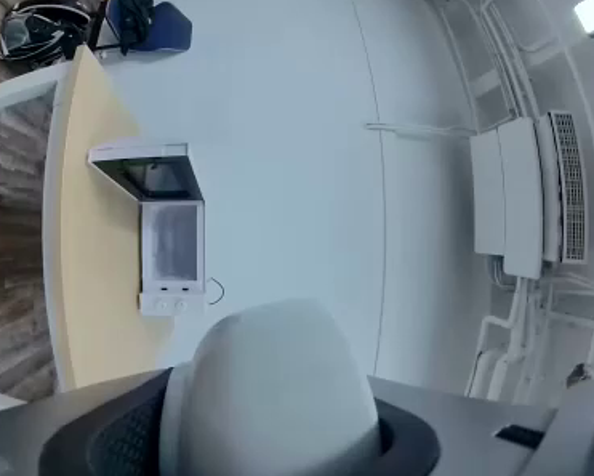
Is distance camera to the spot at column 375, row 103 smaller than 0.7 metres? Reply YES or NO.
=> NO.
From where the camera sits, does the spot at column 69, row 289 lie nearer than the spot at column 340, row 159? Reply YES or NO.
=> YES.
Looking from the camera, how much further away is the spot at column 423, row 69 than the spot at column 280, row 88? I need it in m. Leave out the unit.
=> 0.3
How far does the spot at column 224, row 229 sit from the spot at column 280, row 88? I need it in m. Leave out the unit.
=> 1.0
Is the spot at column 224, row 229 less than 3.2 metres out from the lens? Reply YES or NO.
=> YES.
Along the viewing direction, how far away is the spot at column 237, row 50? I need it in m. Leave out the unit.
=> 1.3
